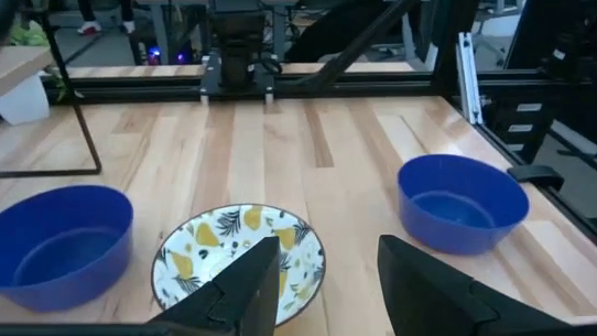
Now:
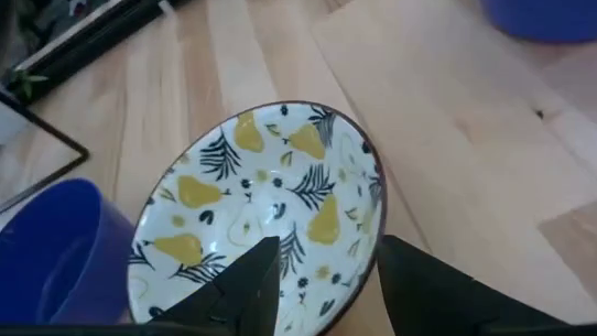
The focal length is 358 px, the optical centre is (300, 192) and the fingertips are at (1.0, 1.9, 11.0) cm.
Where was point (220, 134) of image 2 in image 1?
[237, 210]
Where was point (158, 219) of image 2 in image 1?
[179, 241]
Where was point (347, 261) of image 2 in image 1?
[282, 311]
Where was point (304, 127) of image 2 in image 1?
[288, 228]
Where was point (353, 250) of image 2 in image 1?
[287, 306]
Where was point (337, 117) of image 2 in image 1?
[310, 231]
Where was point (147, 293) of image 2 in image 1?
[161, 280]
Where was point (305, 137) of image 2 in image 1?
[286, 234]
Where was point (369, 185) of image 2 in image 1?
[314, 272]
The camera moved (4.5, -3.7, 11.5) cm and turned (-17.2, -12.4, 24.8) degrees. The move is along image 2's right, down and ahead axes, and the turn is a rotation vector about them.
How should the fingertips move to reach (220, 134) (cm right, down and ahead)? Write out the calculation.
Same point in image 1: (237, 210)
Lens distortion: small
With the camera's turn undone = (237, 210) rotated by (17.2, 12.4, -24.8) degrees = (303, 113)
Parallax in x = 303 - 220 = 83 px
Pixels from centre = 303 - 300 = 3 px
Depth = (focal length · move right - pixels from centre · move ahead) / parallax = (358 · 4.5 - 3 · 11.5) / 83 = (1611 - 34.5) / 83 = 1576.5 / 83 = 19.0 cm
Right of the camera = (x - centre x) · depth / focal length = (220 - 300) · 19.0 / 358 = -4.2 cm
Down from the camera = (y - centre y) · depth / focal length = (134 - 192) · 19.0 / 358 = -3.1 cm
Offset = (right, down, depth) - fingertips = (-4.2, -3.1, 19.0) - (1.0, 1.9, 11.0) = (-5.2, -5.0, 8.0) cm
Between the fingers? no
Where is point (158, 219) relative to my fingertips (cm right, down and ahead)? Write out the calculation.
Same point in image 1: (179, 241)
Lens distortion: small
With the camera's turn undone = (179, 241) rotated by (17.2, 12.4, -24.8) degrees = (267, 164)
Parallax in x = 267 - 158 = 109 px
Pixels from centre = 267 - 300 = -33 px
Depth = (focal length · move right - pixels from centre · move ahead) / parallax = (358 · 4.5 - (-33) · 11.5) / 109 = (1611 - (-379.5)) / 109 = 1990.5 / 109 = 18.3 cm
Right of the camera = (x - centre x) · depth / focal length = (158 - 300) · 18.3 / 358 = -7.3 cm
Down from the camera = (y - centre y) · depth / focal length = (219 - 192) · 18.3 / 358 = 1.4 cm
Offset = (right, down, depth) - fingertips = (-7.3, 1.4, 18.3) - (1.0, 1.9, 11.0) = (-8.3, -0.5, 7.3) cm
Between the fingers? no
